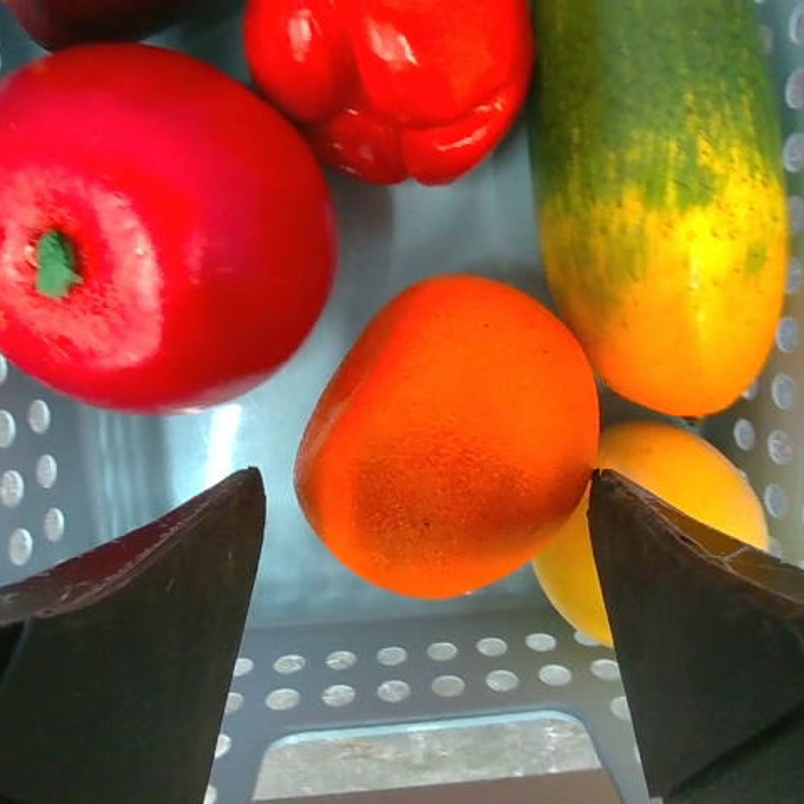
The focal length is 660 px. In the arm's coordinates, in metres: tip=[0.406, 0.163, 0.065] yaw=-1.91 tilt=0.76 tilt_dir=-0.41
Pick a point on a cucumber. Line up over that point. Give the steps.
Cucumber: at (659, 201)
Going straight down, the gripper lands at: (424, 478)
Offset right in the picture ≈ 0.047 m
Offset up in the picture ≈ 0.059 m
Picture right, in the arm's axes = (cos(yaw), sin(yaw)) = (cos(-1.91), sin(-1.91)) = (-0.333, -0.943)
Picture up, in the arm's axes = (-sin(yaw), cos(yaw)) = (0.943, -0.333)
Move = offset right · picture right + offset up · picture up = 0.047 · (-0.333, -0.943) + 0.059 · (0.943, -0.333) = (0.040, -0.064) m
Goal = tip + move = (0.406, 0.163) + (0.040, -0.064) = (0.446, 0.099) m
Length of the move = √(0.040² + (-0.064)²) = 0.075 m
Already lined up (within 0.02 m)? 0.075 ≥ 0.02, so no
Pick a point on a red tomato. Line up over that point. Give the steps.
Red tomato: at (131, 252)
Going straight down, the gripper lands at: (424, 478)
Offset right in the picture ≈ -0.053 m
Offset up in the picture ≈ 0.048 m
Picture right, in the arm's axes = (cos(yaw), sin(yaw)) = (cos(-1.91), sin(-1.91)) = (-0.333, -0.943)
Picture up, in the arm's axes = (-sin(yaw), cos(yaw)) = (0.943, -0.333)
Move = offset right · picture right + offset up · picture up = -0.053 · (-0.333, -0.943) + 0.048 · (0.943, -0.333) = (0.063, 0.034) m
Goal = tip + move = (0.406, 0.163) + (0.063, 0.034) = (0.469, 0.197) m
Length of the move = √(0.063² + 0.034²) = 0.072 m
Already lined up (within 0.02 m)? 0.072 ≥ 0.02, so no
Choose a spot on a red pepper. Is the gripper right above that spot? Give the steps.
Red pepper: at (391, 76)
Going straight down, the gripper lands at: (424, 478)
Offset right in the picture ≈ -0.007 m
Offset up in the picture ≈ 0.085 m
Picture right, in the arm's axes = (cos(yaw), sin(yaw)) = (cos(-1.91), sin(-1.91)) = (-0.333, -0.943)
Picture up, in the arm's axes = (-sin(yaw), cos(yaw)) = (0.943, -0.333)
Move = offset right · picture right + offset up · picture up = -0.007 · (-0.333, -0.943) + 0.085 · (0.943, -0.333) = (0.082, -0.022) m
Goal = tip + move = (0.406, 0.163) + (0.082, -0.022) = (0.488, 0.141) m
Length of the move = √(0.082² + (-0.022)²) = 0.085 m
Lined up (within 0.02 m)? 0.085 ≥ 0.02, so no
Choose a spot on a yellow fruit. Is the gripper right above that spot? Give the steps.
Yellow fruit: at (684, 486)
Going straight down, the gripper lands at: (424, 478)
Offset right in the picture ≈ 0.063 m
Offset up in the picture ≈ -0.004 m
Picture right, in the arm's axes = (cos(yaw), sin(yaw)) = (cos(-1.91), sin(-1.91)) = (-0.333, -0.943)
Picture up, in the arm's axes = (-sin(yaw), cos(yaw)) = (0.943, -0.333)
Move = offset right · picture right + offset up · picture up = 0.063 · (-0.333, -0.943) + (-0.004) · (0.943, -0.333) = (-0.025, -0.058) m
Goal = tip + move = (0.406, 0.163) + (-0.025, -0.058) = (0.381, 0.105) m
Length of the move = √((-0.025)² + (-0.058)²) = 0.063 m
Lined up (within 0.02 m)? 0.063 ≥ 0.02, so no
